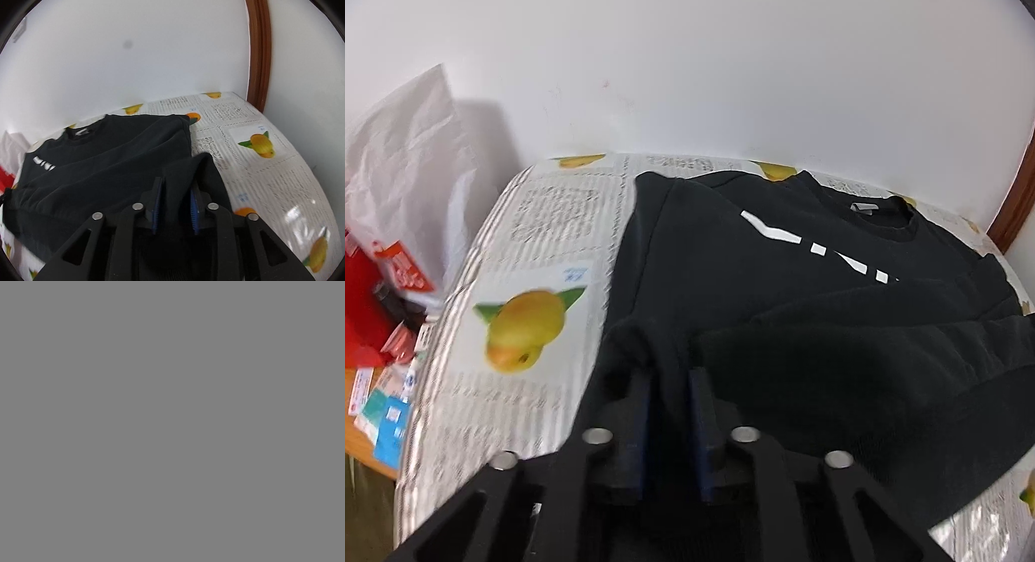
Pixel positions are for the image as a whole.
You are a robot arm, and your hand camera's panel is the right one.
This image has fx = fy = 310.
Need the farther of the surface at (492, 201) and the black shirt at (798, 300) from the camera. the surface at (492, 201)
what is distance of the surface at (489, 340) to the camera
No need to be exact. around 17 cm
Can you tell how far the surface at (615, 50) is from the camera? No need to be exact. around 27 cm
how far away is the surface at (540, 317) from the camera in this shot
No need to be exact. around 19 cm
